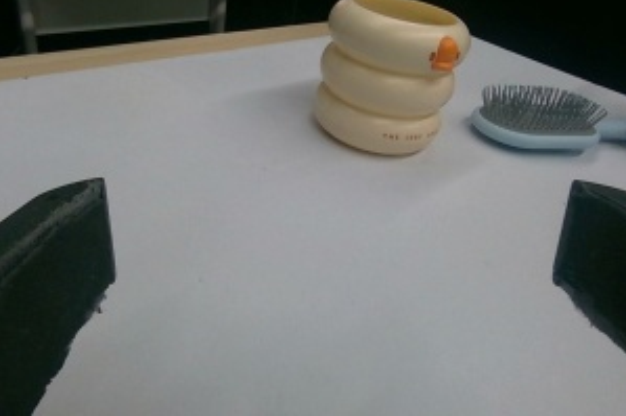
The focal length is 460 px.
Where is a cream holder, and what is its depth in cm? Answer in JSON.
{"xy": [392, 74], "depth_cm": 30.7}
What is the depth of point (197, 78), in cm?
41.1
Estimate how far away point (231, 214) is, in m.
0.27
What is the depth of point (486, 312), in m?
0.23
